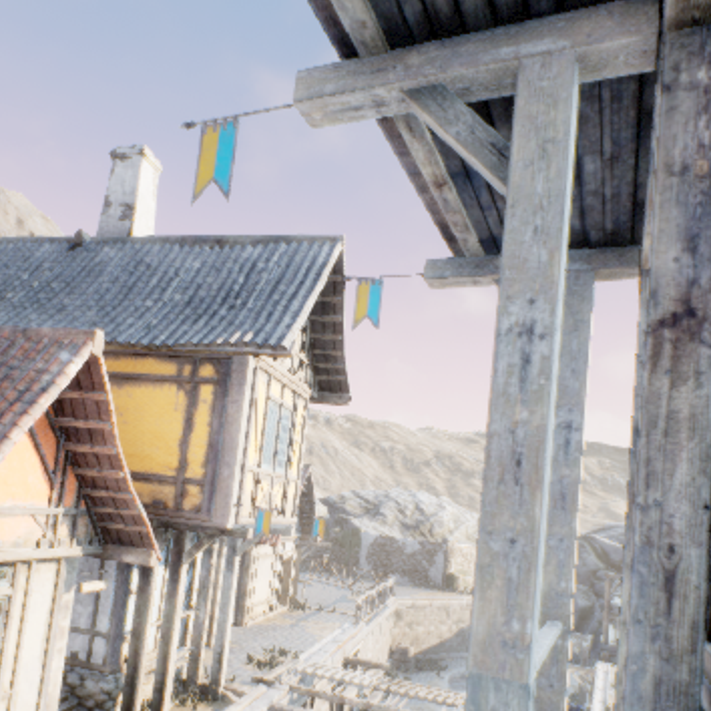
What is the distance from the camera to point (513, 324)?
9.88 ft

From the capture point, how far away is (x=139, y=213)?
1527cm

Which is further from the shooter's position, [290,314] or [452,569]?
[452,569]

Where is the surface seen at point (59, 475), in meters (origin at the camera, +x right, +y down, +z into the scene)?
(-4.30, 1.74, 8.79)

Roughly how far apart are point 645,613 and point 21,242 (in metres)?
16.1

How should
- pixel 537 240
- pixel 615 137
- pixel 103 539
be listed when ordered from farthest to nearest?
pixel 103 539 → pixel 615 137 → pixel 537 240

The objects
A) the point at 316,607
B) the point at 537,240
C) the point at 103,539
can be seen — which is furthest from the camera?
the point at 316,607

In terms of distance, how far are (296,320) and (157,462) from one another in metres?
3.54

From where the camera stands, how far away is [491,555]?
9.08 ft

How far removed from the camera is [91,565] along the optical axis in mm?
11428

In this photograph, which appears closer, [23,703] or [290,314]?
[23,703]

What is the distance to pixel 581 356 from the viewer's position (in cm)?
555

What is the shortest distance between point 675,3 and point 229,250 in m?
11.8

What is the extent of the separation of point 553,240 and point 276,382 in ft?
32.9

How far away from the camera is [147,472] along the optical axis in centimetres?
1105

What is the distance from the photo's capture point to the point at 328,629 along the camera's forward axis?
22550 millimetres

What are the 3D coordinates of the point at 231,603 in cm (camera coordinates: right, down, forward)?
(-279, 558, 1358)

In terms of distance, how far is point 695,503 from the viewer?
2565 mm

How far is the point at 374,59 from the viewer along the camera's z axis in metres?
3.65

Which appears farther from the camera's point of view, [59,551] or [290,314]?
[290,314]

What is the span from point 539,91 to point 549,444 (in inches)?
64.9

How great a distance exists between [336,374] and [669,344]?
41.0ft

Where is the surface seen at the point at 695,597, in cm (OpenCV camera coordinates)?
(129, 94, 247)
